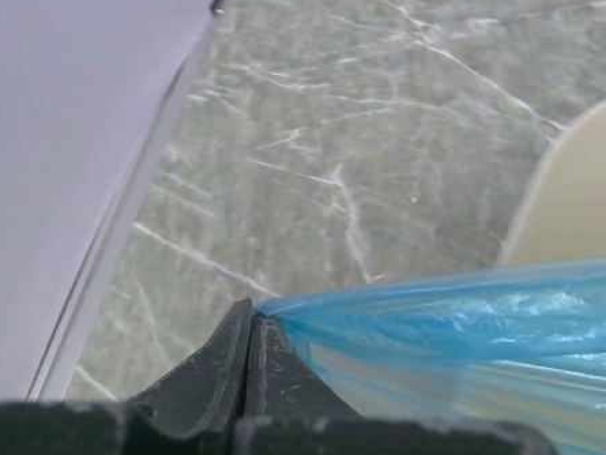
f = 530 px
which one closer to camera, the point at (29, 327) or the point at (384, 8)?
the point at (29, 327)
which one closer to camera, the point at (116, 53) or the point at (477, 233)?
the point at (477, 233)
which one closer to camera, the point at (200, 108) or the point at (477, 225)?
the point at (477, 225)
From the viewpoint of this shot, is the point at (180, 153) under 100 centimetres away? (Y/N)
Y
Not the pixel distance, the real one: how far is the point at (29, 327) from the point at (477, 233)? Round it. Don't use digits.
forty-one centimetres
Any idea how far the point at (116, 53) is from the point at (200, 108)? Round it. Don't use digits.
ten centimetres
